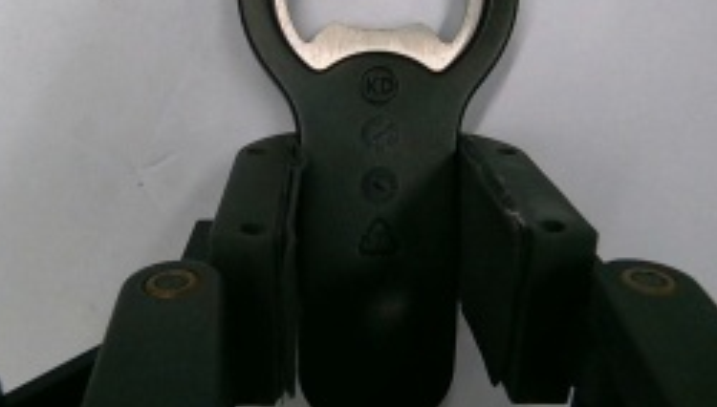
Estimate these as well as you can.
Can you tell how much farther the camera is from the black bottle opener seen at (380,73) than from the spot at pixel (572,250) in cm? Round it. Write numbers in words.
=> two centimetres
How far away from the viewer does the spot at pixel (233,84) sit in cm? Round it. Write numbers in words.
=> eleven centimetres
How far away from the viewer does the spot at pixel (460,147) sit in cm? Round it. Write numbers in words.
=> ten centimetres
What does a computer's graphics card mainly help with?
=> Rendering images and video
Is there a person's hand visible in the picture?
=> No, none is visible.
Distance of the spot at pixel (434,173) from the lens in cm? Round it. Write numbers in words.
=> nine centimetres
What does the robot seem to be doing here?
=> It seems to be grasping or lining up to grasp a bottle opener by its handle.
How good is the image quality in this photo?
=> Somewhat dim, soft and low-resolution.
